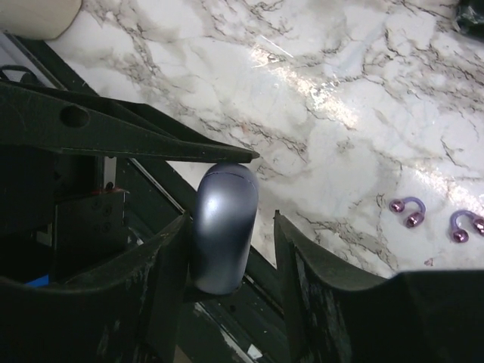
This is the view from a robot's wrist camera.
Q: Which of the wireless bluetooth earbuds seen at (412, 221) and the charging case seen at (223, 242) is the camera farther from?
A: The wireless bluetooth earbuds
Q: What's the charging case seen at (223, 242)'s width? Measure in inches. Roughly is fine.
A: 1 inch
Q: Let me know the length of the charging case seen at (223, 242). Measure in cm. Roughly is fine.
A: 6 centimeters
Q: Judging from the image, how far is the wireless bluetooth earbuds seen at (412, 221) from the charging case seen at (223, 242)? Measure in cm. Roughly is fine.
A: 21 centimeters
